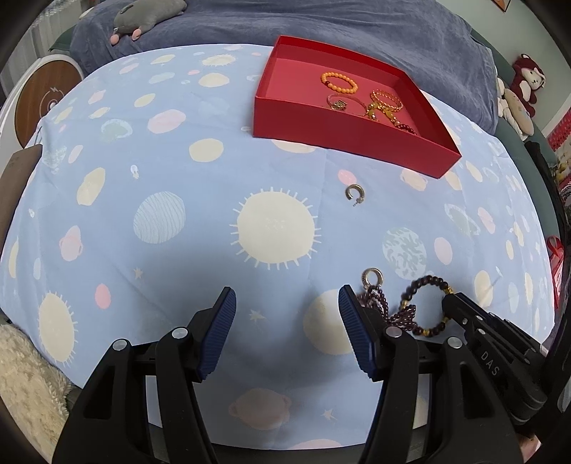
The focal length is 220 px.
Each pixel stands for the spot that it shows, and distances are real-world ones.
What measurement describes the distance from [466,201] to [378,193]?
6.47 inches

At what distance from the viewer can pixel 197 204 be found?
167 mm

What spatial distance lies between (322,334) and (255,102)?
0.635 ft

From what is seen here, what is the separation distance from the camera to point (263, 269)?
0.154 meters

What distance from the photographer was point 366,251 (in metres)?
0.172

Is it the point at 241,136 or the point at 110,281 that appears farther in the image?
the point at 241,136

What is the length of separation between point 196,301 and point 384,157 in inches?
8.95

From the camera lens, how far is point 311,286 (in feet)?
0.505

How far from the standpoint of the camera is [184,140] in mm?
194

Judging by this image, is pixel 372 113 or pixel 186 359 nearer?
pixel 186 359

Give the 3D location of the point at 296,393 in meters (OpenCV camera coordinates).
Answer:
(0.007, 0.109, 0.119)

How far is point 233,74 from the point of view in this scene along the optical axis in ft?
0.862

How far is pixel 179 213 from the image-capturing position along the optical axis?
161 millimetres

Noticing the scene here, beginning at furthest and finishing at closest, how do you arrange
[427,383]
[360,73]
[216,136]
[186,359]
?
[360,73] → [216,136] → [427,383] → [186,359]

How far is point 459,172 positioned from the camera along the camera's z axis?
0.826ft

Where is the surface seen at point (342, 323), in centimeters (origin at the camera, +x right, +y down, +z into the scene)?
(4.0, 6.6, 14.5)

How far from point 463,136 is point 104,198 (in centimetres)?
60.1

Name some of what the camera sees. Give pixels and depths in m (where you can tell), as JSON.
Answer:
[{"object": "orange bead bracelet", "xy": [339, 82]}, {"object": "tangled purple bead strand", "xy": [378, 303]}, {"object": "red tray", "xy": [350, 125], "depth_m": 0.183}, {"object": "small hoop earring", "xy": [372, 277]}]
